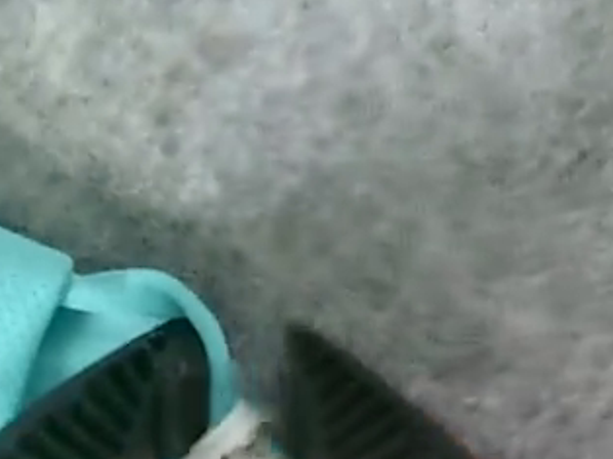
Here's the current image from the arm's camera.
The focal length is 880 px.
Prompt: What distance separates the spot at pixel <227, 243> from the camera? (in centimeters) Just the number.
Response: 13.1

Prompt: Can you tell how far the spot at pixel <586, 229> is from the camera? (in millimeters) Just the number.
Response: 138

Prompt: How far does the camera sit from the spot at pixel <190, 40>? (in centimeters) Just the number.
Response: 12.1

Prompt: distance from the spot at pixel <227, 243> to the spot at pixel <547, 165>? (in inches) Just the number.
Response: 1.9

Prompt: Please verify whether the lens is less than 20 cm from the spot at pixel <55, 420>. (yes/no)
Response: yes

